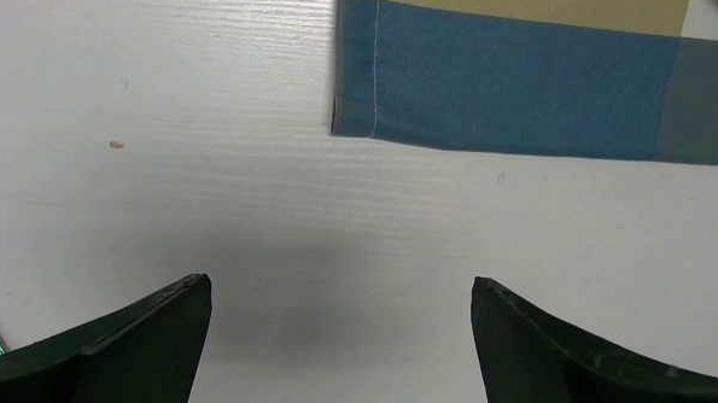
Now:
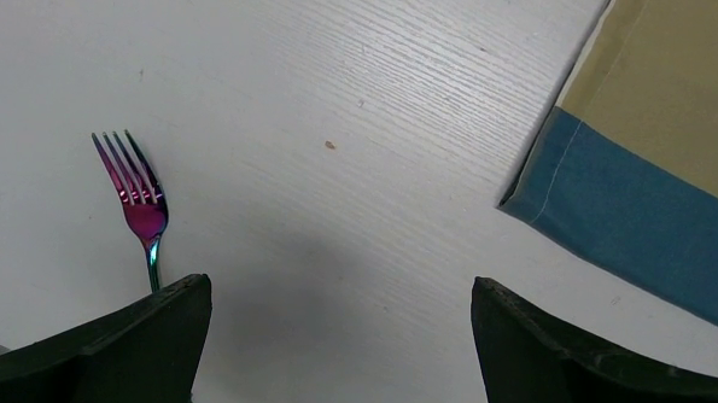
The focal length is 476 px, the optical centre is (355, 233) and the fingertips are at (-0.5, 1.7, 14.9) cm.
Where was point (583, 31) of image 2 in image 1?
out of view
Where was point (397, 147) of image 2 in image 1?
[189, 114]
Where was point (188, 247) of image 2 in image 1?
[29, 314]
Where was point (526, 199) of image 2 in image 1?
[352, 115]
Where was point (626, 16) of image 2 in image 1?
out of view
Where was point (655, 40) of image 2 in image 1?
out of view
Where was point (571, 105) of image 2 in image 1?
out of view
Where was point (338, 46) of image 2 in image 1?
[60, 26]
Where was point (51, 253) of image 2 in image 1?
out of view
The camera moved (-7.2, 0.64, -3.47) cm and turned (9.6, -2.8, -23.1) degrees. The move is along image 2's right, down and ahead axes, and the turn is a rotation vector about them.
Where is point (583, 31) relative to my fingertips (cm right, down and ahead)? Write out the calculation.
In image 1: out of view, so can't triangulate
Estimated depth ≈ 26.4 cm
Right of the camera ≈ 12.8 cm
Down from the camera ≈ -11.4 cm
From the fingertips = (right, down, depth) - fingertips = (12.8, -11.4, 26.4) - (-0.5, 1.7, 14.9) = (13.3, -13.1, 11.5) cm
Between the fingers? no
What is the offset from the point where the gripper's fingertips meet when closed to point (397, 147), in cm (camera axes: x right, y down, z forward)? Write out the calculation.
In image 1: (189, 114)
Lens distortion: small
With the camera's turn undone = (189, 114) rotated by (-9.6, 2.8, 23.1) degrees = (261, 147)
Parallax in x = 261 - 397 = -136 px
Pixels from centre = 261 - 355 = -94 px
Depth = (focal length * move right - pixels from centre * move ahead) / parallax = (476 * (-7.2) - (-94) * (-3.47)) / (-136) = (-3427.2 - 326.18) / (-136) = -3753.38 / (-136) = 27.6 cm
Right of the camera = (x - centre x) * depth / focal length = (397 - 355) * 27.6 / 476 = 2.4 cm
Down from the camera = (y - centre y) * depth / focal length = (147 - 233) * 27.6 / 476 = -5.0 cm
From the fingertips = (right, down, depth) - fingertips = (2.4, -5.0, 27.6) - (-0.5, 1.7, 14.9) = (2.9, -6.7, 12.7) cm
Between the fingers? no
